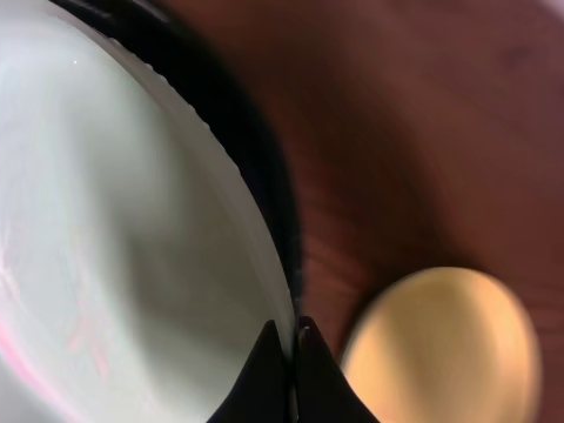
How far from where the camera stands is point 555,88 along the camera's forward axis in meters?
0.384

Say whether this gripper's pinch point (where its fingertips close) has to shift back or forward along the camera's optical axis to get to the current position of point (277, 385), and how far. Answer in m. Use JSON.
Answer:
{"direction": "back", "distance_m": 0.030}

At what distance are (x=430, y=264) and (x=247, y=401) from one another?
0.291m

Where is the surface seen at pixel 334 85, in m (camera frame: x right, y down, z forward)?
(0.040, -0.097, 0.293)

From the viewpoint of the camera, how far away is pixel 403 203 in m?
0.312

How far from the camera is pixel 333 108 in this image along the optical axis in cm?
29.2

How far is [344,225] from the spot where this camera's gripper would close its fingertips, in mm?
204

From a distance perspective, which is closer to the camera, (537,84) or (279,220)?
(279,220)

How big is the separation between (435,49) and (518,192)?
0.509 ft

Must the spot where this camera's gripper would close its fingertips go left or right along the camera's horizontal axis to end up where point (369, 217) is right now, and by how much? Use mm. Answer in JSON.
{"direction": "right", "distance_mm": 69}

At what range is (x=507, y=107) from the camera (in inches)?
14.11

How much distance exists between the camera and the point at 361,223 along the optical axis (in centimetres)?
29.7

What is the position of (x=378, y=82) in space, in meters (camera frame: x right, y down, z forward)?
(0.078, -0.104, 0.308)

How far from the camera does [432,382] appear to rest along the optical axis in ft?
1.031

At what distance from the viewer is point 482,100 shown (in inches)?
13.68

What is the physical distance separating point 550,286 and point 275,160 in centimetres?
30.4

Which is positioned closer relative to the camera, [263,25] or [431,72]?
[263,25]

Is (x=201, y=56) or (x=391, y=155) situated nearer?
(x=201, y=56)

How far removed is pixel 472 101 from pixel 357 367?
252 millimetres

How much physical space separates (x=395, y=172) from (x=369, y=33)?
0.374 feet

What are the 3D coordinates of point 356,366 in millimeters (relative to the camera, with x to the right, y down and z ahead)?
(56, 116, 287)

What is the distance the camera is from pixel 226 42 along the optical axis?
26.4 centimetres

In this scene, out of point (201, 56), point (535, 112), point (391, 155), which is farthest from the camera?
point (535, 112)

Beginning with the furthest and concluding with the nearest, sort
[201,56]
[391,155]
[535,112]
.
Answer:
[535,112]
[391,155]
[201,56]

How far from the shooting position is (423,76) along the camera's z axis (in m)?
0.324

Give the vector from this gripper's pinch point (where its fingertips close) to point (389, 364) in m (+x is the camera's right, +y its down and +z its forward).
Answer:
(0.085, 0.085, 0.203)

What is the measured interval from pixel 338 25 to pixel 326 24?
0.037 ft
